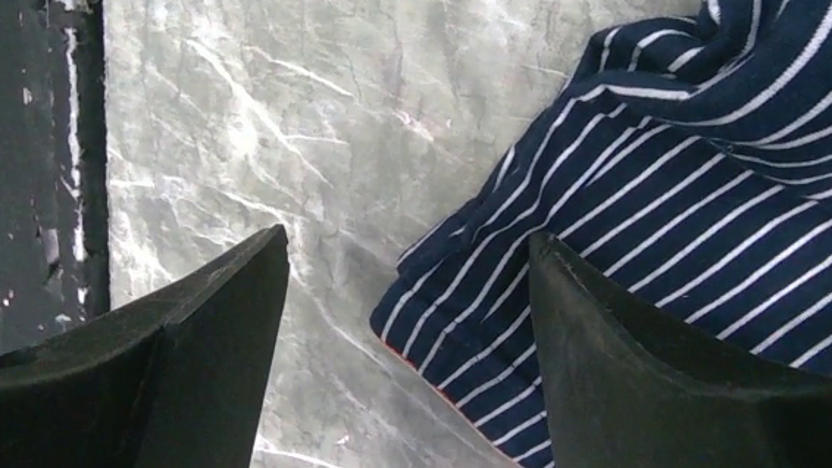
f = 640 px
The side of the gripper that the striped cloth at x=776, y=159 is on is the right.
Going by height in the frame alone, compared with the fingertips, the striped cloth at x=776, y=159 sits higher.
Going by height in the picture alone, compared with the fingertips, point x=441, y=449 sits lower.
